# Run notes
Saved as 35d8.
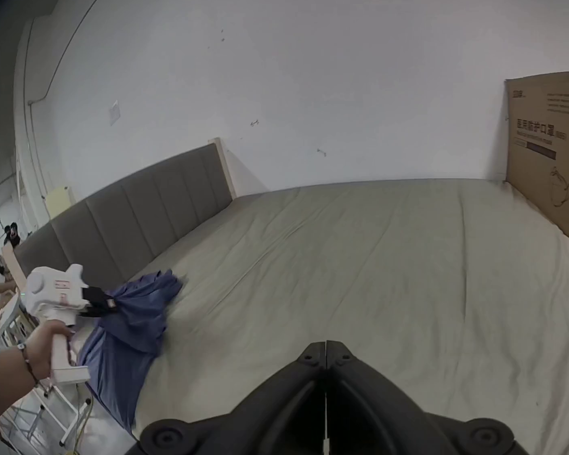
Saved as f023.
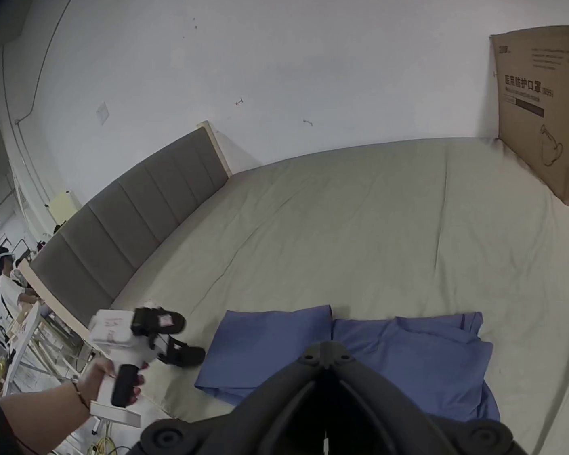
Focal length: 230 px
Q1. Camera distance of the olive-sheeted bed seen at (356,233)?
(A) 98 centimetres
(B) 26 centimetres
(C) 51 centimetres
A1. (C) 51 centimetres

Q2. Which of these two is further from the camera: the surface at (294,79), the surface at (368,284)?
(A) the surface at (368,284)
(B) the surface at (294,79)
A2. (B) the surface at (294,79)

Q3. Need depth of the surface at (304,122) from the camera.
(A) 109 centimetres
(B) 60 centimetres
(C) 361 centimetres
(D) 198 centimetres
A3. (A) 109 centimetres

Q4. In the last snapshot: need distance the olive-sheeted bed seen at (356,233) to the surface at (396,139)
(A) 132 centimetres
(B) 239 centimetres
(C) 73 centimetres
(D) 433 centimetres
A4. (C) 73 centimetres

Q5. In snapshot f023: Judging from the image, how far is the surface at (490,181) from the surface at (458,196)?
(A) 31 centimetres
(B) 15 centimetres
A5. (B) 15 centimetres

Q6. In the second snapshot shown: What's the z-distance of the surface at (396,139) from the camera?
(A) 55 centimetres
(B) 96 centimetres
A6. (B) 96 centimetres

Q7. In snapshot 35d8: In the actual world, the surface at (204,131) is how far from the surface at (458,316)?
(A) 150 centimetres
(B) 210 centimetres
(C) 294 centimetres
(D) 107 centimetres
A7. (A) 150 centimetres

